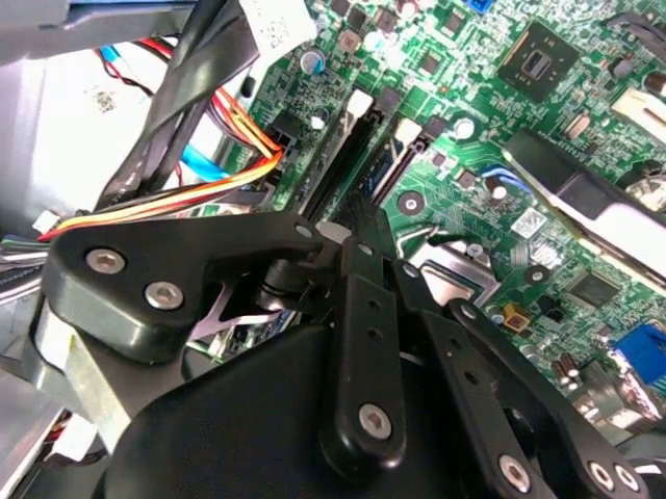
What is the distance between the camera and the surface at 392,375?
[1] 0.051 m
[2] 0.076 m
2
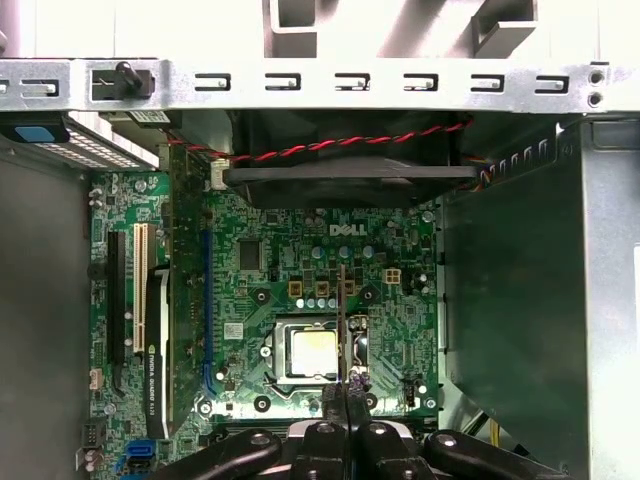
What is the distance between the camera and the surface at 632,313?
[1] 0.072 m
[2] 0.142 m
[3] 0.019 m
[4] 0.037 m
2
